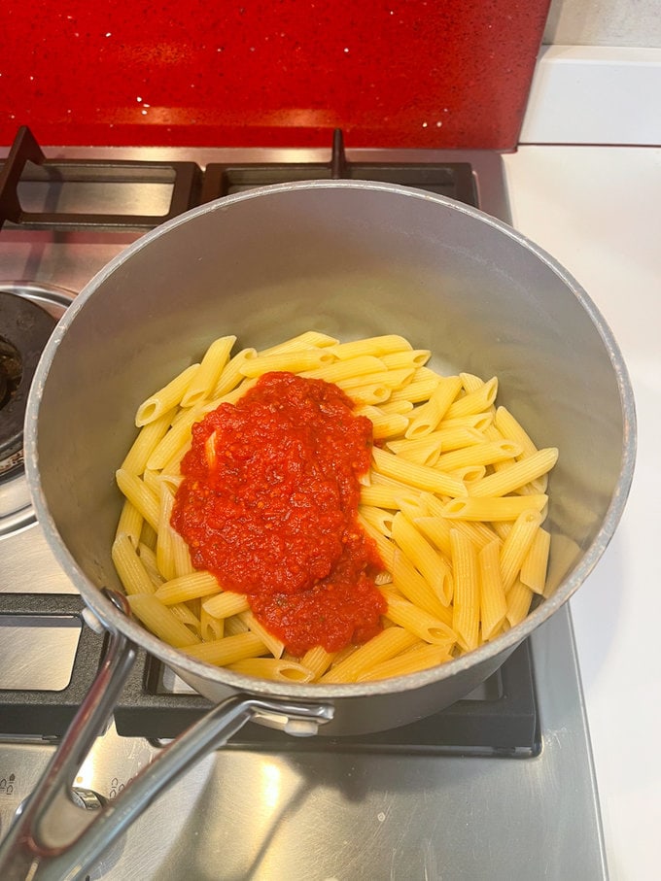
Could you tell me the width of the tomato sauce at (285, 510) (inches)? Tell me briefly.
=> The tomato sauce at (285, 510): about 2.9 inches.
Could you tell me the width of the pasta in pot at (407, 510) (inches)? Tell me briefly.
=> The pasta in pot at (407, 510): about 7.0 inches.
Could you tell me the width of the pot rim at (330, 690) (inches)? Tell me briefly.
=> The pot rim at (330, 690): about 7.8 inches.
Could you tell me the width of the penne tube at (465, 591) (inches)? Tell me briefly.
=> The penne tube at (465, 591): about 0.4 inches.
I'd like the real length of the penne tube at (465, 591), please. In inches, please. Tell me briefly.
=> Approximately 1.9 inches.
